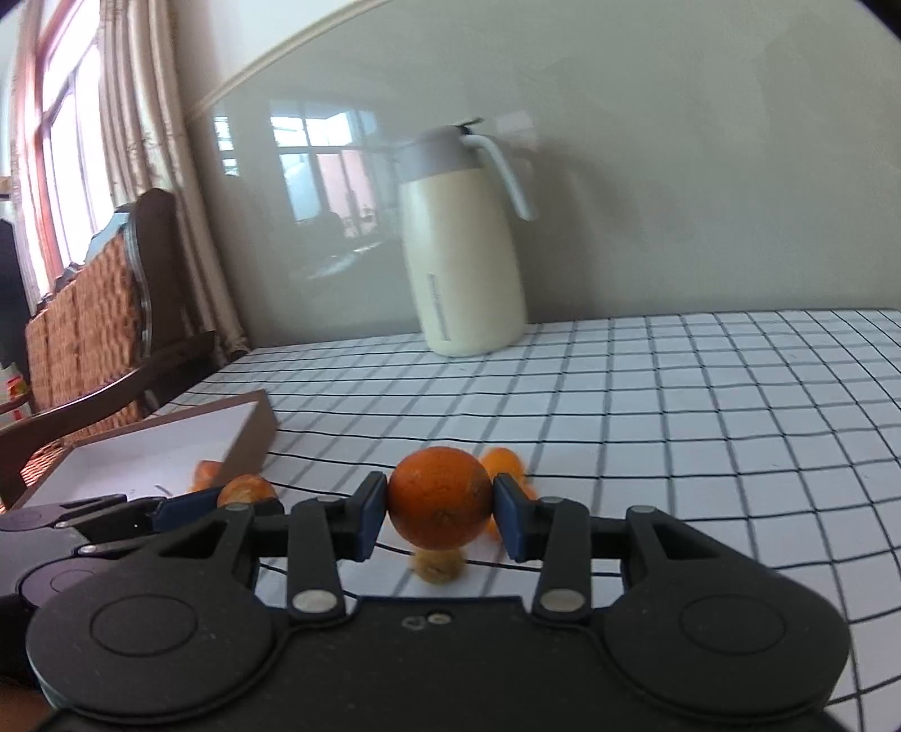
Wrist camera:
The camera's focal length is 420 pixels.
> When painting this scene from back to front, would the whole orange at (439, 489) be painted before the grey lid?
No.
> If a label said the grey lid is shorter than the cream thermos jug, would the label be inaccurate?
No.
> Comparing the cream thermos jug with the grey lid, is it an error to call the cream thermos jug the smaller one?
Yes.
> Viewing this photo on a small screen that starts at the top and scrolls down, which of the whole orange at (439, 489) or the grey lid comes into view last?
The whole orange.
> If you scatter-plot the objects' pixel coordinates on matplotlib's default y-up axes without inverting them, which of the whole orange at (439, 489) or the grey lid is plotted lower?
The grey lid.
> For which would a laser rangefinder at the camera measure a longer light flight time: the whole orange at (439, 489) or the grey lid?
The grey lid.
